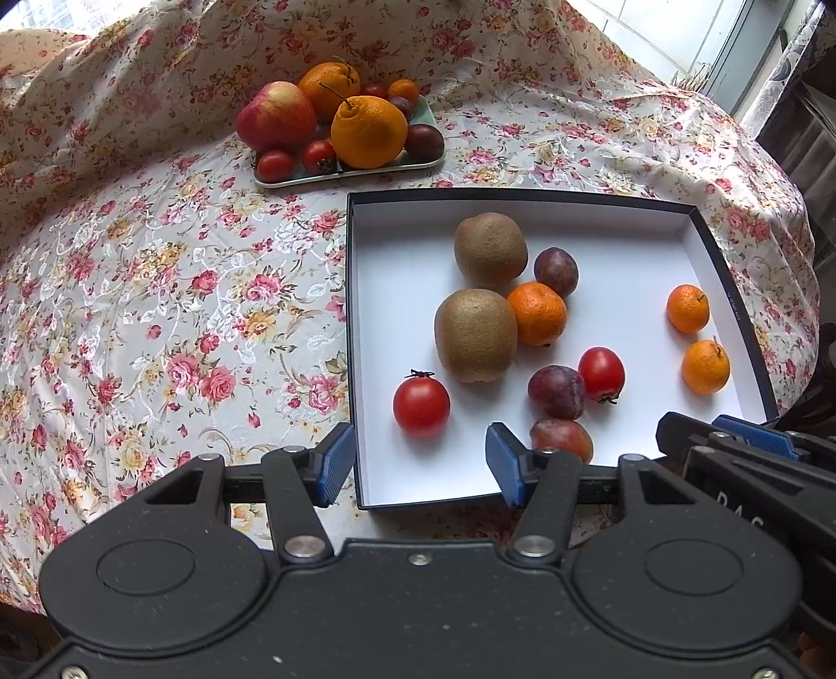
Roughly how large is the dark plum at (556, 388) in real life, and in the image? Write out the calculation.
Real span ≈ 3.1 cm
Opposite edges: (552, 417), (560, 365)
Apparent span = √((560 − 552)² + (417 − 365)²) = 53 px
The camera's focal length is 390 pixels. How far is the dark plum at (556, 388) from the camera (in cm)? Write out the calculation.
Depth = focal length × real span / apparent span = 390 × 3.1 / 53 = 22.8 cm
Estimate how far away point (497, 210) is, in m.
0.294
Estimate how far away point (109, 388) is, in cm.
23.0
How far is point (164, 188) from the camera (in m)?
0.320
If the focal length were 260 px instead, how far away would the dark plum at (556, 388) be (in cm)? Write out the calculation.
Depth = focal length × real span / apparent span = 260 × 3.1 / 53 = 15.2 cm
